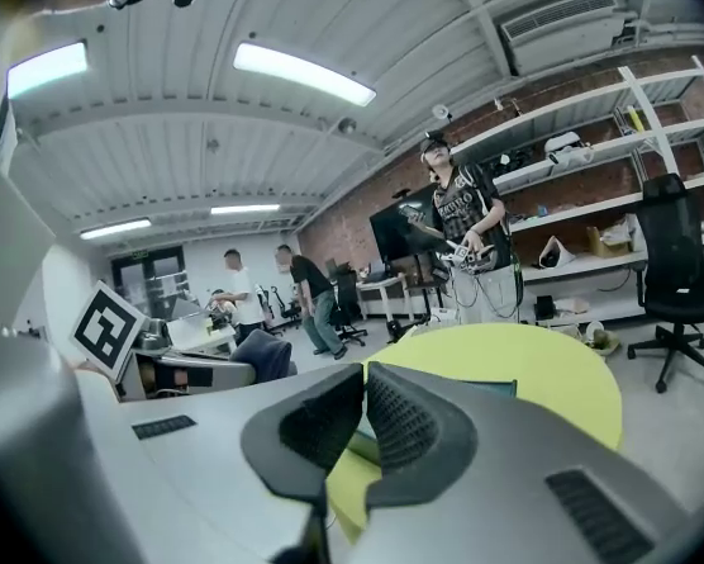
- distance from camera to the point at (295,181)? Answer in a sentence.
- It's about 3.47 meters away.
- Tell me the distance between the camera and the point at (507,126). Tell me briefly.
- Estimated at 1.05 meters.
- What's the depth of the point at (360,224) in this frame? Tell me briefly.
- 3.65 meters or so.
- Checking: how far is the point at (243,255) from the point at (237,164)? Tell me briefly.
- Around 3.04 meters.
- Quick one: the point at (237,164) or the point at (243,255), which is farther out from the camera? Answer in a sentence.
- It's the point at (243,255).
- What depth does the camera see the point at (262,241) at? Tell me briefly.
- Estimated at 5.29 meters.
